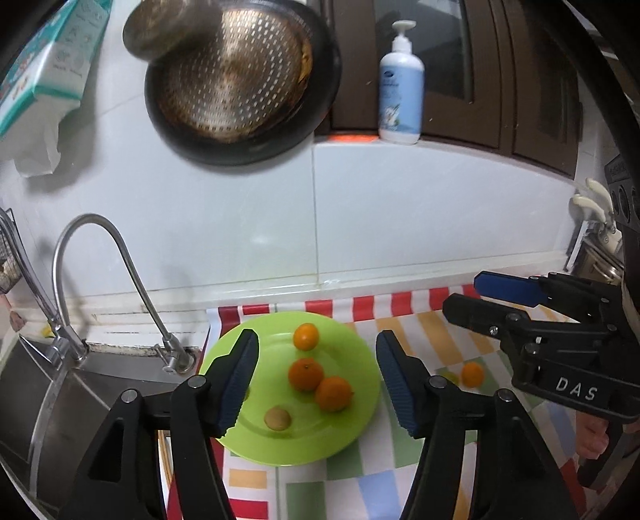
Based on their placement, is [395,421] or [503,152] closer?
[395,421]

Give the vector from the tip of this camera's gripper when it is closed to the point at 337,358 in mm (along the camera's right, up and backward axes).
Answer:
(26, -75, -166)

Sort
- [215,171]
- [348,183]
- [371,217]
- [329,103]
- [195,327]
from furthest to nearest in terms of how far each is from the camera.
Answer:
[195,327], [371,217], [348,183], [215,171], [329,103]

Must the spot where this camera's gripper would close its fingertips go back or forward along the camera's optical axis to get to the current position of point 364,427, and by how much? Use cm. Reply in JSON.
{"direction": "forward", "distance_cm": 7.8}

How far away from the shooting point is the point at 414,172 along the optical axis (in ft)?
0.953

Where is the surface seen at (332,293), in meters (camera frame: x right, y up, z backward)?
(0.022, -0.033, -0.367)

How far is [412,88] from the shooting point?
229mm

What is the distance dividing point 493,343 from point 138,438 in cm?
41.5

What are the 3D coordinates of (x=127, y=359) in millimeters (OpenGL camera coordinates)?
(-322, -149, -304)

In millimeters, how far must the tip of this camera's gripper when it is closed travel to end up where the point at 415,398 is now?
69

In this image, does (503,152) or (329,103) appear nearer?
(329,103)

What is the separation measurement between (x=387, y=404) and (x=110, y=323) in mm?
499

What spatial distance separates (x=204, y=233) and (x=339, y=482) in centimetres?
33.6

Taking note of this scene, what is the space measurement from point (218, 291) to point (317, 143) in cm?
25.6

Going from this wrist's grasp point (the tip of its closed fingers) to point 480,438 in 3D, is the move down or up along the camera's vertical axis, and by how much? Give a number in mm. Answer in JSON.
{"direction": "down", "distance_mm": 20}

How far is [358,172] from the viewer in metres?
0.285

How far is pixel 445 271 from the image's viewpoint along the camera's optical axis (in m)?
0.383

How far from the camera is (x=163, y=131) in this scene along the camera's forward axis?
19.9cm

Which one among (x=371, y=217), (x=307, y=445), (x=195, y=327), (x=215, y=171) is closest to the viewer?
(x=307, y=445)

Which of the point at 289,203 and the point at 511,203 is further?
the point at 511,203

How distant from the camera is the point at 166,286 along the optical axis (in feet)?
1.127

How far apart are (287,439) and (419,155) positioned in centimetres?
37.1

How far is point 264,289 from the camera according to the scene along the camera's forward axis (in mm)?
362

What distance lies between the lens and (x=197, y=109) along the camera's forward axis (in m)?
0.185

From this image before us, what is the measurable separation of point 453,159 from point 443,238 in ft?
0.417

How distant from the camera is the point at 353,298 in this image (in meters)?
0.371

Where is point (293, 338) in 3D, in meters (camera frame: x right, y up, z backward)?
(-0.031, -0.086, -0.307)
